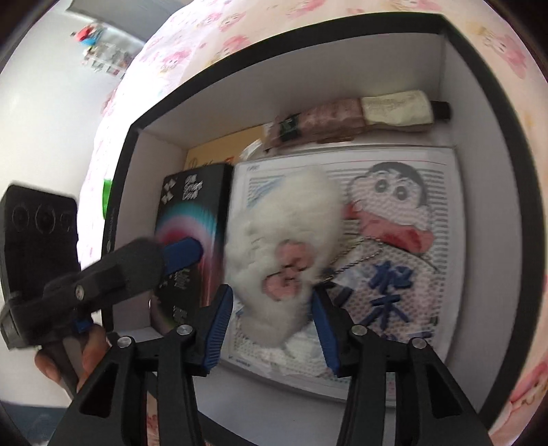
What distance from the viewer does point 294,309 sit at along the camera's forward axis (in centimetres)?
10.6

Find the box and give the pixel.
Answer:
(486, 213)

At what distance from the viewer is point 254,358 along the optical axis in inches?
4.92

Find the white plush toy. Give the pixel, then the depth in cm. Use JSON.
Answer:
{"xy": [284, 240], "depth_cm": 10.7}

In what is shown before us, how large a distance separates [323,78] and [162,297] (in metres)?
0.230

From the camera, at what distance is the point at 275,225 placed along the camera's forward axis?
0.356 ft

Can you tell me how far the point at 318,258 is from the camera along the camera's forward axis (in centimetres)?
10.4

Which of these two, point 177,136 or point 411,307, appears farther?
point 177,136

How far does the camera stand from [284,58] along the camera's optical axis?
0.098 metres

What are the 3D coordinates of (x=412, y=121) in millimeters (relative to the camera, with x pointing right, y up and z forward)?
(83, 67, 91)

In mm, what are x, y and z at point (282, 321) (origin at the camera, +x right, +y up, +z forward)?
(6, -47, 109)

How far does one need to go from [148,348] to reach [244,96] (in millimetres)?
172

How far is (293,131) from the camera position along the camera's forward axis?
12.9 cm

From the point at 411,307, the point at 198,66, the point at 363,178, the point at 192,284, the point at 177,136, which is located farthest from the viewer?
the point at 198,66

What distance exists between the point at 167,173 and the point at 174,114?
0.255 ft

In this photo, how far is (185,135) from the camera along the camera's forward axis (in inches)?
7.92

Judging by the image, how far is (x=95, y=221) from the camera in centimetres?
42.3

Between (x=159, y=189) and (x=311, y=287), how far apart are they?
0.651 feet

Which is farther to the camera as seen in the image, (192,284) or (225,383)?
(192,284)
